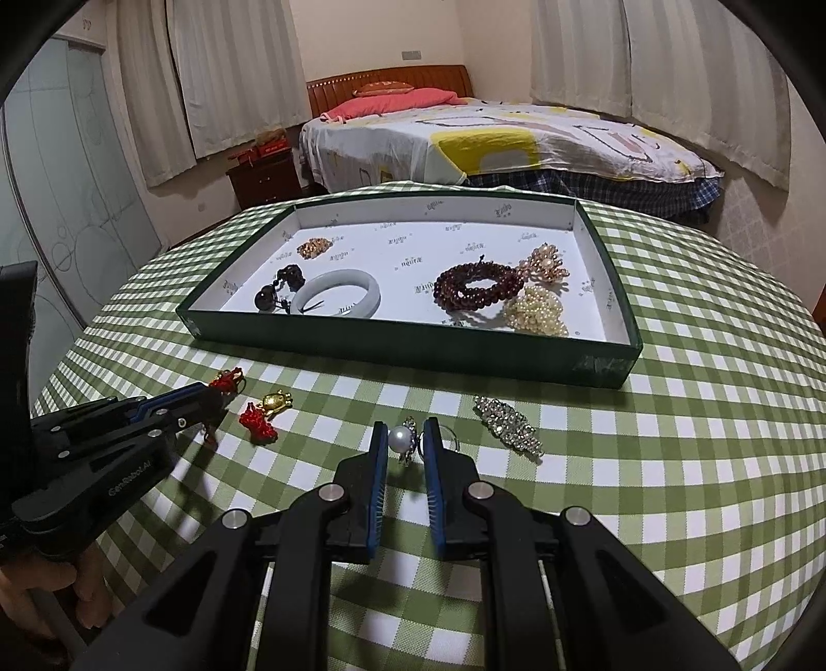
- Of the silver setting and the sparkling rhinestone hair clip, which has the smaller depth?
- That would be the silver setting.
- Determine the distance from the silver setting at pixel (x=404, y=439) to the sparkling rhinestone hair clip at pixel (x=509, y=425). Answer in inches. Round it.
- Roughly 2 inches.
